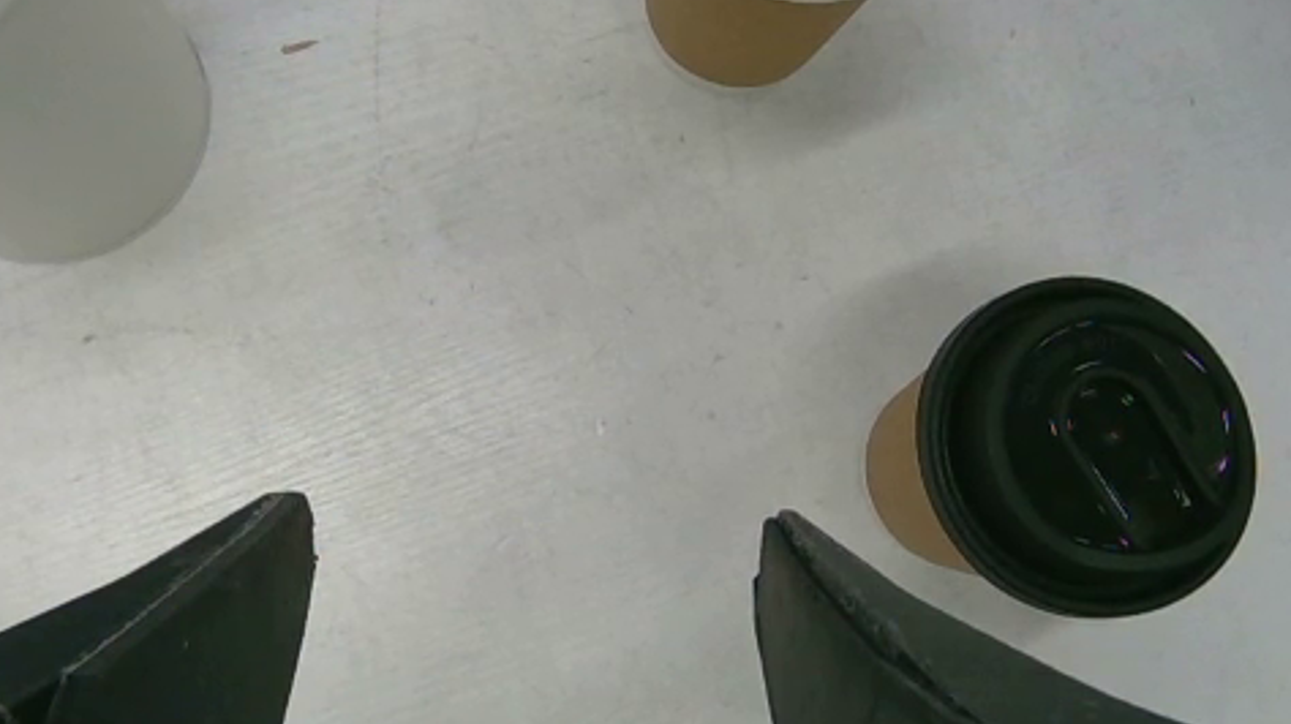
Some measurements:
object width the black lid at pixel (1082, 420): 84 millimeters
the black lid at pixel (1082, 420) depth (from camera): 267 millimeters
